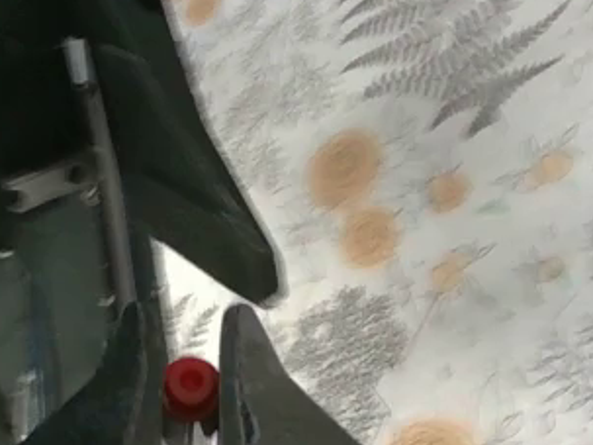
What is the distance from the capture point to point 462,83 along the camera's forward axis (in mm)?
386

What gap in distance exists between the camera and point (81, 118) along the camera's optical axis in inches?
9.39

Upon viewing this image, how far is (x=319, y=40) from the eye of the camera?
0.448 metres

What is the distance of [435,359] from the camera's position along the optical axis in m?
0.341

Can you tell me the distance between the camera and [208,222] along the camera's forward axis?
0.202 meters

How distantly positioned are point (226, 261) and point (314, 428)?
0.377 feet

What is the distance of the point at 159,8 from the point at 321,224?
0.669ft

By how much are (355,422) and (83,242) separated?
0.711 ft

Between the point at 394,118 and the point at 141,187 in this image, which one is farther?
the point at 394,118

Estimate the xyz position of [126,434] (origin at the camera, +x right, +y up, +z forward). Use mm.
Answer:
(-18, -22, 85)

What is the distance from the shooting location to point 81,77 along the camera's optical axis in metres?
0.230

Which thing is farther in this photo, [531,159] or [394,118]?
[394,118]

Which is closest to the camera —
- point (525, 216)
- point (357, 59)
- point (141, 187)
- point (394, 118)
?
point (141, 187)

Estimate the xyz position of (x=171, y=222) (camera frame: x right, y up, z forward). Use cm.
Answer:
(-3.3, 0.0, 21.8)

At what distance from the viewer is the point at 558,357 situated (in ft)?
1.033

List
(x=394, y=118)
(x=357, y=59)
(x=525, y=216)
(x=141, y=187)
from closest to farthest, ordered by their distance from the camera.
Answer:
(x=141, y=187) → (x=525, y=216) → (x=394, y=118) → (x=357, y=59)

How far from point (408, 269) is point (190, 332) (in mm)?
248

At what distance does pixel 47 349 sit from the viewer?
0.470 meters

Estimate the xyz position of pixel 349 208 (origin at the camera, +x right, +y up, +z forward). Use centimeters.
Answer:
(2.2, 0.6, 39.3)

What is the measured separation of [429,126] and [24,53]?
0.214 metres

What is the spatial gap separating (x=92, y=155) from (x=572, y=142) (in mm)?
196

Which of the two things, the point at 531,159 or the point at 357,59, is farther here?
the point at 357,59

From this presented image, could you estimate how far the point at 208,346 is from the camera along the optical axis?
4.64 inches
